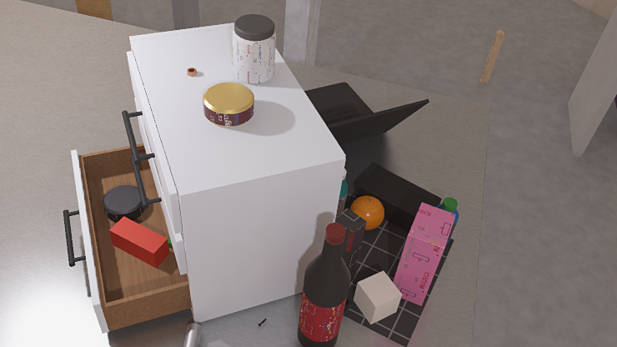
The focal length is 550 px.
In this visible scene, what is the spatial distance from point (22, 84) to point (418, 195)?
1.112 m

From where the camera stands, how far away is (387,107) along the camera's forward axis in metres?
1.561

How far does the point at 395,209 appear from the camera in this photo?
1213 mm

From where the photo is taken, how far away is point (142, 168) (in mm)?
1271

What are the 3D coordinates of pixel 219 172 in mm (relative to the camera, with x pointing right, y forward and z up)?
(-134, 825, 2)

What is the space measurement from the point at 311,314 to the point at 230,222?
0.701 feet

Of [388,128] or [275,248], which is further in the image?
[388,128]

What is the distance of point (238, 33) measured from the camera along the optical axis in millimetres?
930

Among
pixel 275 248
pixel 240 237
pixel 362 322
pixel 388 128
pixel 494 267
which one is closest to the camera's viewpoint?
pixel 240 237

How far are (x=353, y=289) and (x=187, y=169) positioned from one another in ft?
1.512

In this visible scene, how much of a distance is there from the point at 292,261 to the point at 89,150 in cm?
64.3

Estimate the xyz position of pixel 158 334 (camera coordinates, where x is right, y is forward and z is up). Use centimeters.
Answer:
(-27.6, 100.7, -29.5)

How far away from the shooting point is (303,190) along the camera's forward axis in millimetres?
882

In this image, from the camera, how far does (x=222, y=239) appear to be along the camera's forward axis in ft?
2.913

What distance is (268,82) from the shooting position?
100.0cm

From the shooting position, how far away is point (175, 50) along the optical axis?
1053 mm

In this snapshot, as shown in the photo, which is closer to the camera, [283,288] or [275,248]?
[275,248]
